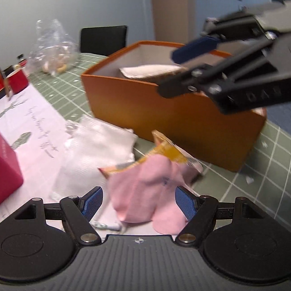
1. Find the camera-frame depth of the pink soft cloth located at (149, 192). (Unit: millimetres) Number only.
194
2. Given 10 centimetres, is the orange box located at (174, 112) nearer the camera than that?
No
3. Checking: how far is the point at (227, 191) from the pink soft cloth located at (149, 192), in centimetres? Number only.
11.8
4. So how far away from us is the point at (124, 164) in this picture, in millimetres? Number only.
226
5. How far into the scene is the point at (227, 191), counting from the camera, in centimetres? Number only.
21.9
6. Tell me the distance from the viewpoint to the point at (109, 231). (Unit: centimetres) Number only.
19.8
